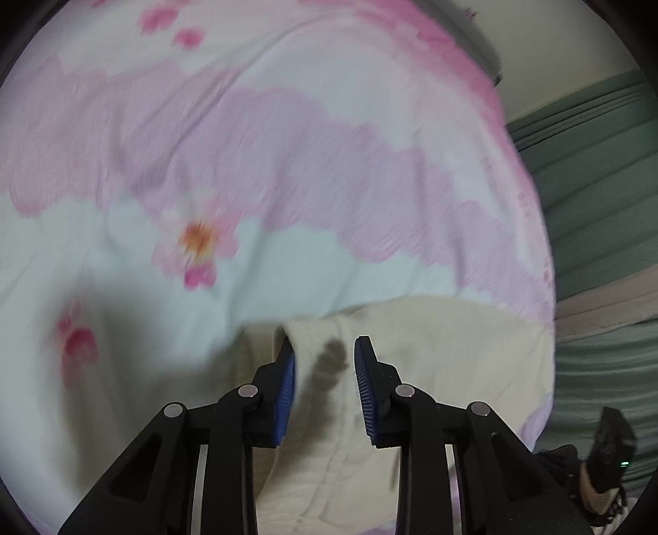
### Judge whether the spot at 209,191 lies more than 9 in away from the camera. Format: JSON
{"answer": false}

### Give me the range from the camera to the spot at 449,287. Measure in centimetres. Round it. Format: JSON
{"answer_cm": 24}

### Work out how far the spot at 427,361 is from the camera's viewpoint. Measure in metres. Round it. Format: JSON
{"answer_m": 0.20}

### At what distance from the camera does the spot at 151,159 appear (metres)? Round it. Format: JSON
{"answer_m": 0.12}

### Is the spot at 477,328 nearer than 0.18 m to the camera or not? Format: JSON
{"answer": false}

